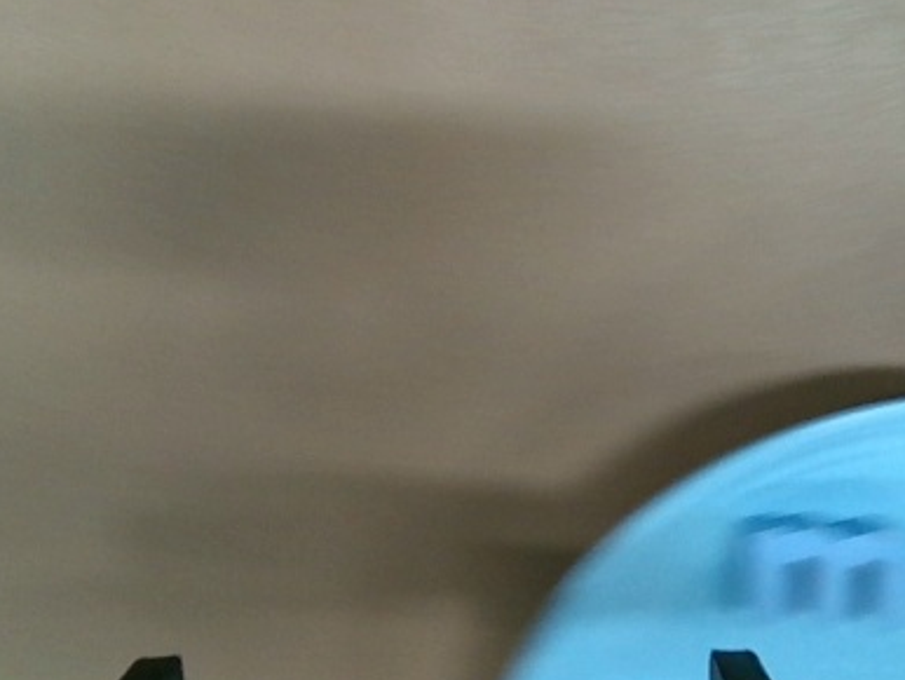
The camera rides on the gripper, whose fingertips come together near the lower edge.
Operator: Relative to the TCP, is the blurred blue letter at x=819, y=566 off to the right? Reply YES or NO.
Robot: YES
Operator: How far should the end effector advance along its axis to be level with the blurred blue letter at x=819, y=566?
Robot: That'd be 3.7cm.
